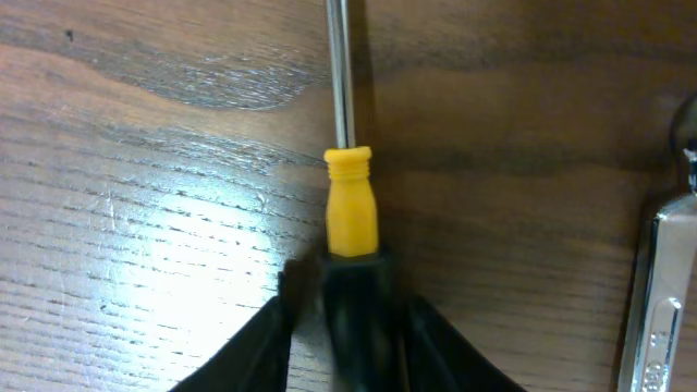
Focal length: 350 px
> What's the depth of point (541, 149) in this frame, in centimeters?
About 8.6 centimeters.
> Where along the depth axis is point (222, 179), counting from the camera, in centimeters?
Around 9.0 centimeters.
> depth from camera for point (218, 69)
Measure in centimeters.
Somewhere near 8.4 centimeters.
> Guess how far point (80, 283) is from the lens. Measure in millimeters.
The depth is 98 millimeters.
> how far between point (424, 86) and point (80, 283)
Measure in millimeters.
Estimated: 107 millimeters.
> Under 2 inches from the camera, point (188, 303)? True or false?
False.
